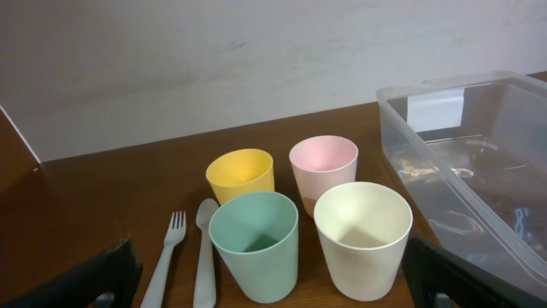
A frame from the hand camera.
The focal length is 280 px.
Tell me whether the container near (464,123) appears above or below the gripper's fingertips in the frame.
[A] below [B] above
B
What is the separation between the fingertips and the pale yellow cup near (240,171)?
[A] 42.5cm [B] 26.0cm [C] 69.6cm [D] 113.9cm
B
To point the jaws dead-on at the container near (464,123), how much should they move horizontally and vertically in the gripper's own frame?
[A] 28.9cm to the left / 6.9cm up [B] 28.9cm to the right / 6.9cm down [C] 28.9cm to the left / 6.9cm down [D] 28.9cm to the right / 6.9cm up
B
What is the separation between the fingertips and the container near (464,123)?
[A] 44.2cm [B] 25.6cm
A
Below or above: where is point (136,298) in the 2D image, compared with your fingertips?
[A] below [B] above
A
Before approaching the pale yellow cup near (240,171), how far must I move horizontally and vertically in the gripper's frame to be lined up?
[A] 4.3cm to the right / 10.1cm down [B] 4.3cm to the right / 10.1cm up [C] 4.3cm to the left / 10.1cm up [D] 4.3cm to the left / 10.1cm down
D
